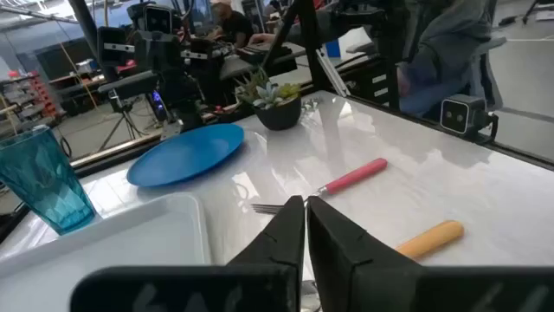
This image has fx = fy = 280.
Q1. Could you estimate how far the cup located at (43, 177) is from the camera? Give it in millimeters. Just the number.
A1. 413

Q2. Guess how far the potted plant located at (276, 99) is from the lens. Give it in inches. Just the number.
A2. 22

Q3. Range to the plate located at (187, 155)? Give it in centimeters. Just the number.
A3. 53

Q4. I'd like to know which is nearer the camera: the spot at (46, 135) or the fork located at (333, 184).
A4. fork located at (333, 184)

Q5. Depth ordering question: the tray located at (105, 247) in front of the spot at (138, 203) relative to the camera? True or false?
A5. True

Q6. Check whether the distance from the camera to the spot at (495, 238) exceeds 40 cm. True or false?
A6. False

